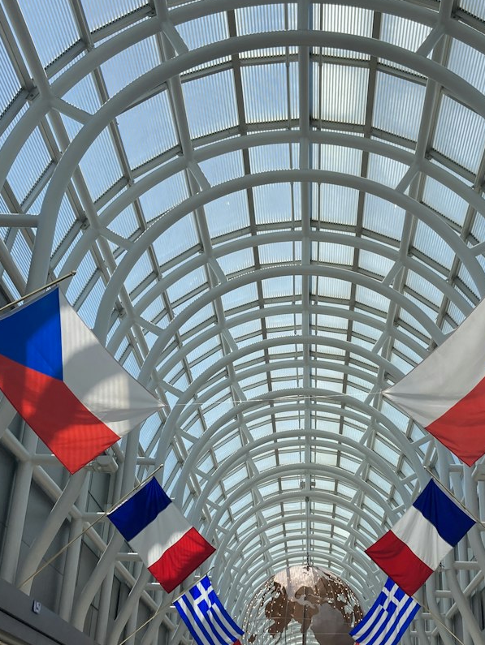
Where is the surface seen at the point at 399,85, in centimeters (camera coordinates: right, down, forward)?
(396, -596, 2200)

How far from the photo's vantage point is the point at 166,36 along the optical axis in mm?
20279

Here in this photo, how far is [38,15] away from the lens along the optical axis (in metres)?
17.7

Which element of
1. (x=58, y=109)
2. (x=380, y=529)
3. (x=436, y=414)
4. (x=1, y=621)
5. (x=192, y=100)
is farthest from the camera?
(x=380, y=529)

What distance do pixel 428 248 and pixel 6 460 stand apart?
1443cm

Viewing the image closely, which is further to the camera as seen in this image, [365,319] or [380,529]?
[380,529]

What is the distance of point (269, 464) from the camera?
49.1m

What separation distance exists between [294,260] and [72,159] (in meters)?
16.7

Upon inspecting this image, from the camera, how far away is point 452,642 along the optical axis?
29.5 metres

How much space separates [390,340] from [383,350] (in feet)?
3.87

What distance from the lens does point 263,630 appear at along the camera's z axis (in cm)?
7116

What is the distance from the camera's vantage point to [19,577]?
58.2 ft

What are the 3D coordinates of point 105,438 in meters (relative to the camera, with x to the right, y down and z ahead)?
(-1.74, 1.48, 10.97)

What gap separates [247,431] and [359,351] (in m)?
14.4

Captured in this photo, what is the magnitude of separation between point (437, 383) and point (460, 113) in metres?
12.5

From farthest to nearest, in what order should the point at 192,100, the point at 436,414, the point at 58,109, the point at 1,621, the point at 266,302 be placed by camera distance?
the point at 266,302
the point at 192,100
the point at 58,109
the point at 1,621
the point at 436,414

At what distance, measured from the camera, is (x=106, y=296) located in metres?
18.9

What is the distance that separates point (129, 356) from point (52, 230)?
544 inches

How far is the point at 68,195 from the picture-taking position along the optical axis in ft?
72.0

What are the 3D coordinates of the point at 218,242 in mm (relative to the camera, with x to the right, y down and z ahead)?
(-761, -2605, 28790)

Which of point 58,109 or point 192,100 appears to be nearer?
point 58,109

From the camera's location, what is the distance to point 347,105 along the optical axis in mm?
23592

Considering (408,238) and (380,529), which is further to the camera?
(380,529)
